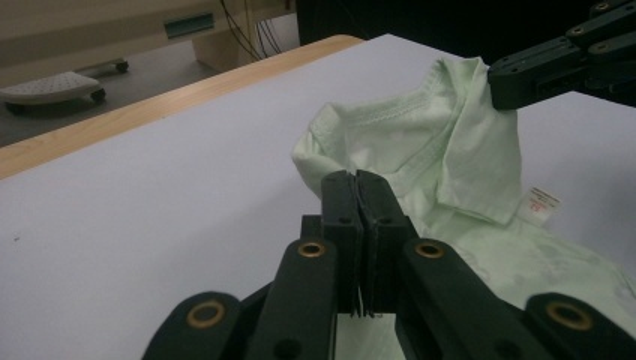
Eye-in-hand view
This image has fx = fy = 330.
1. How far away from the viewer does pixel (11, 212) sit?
24.5 cm
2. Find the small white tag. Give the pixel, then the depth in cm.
(542, 204), 26.0 cm
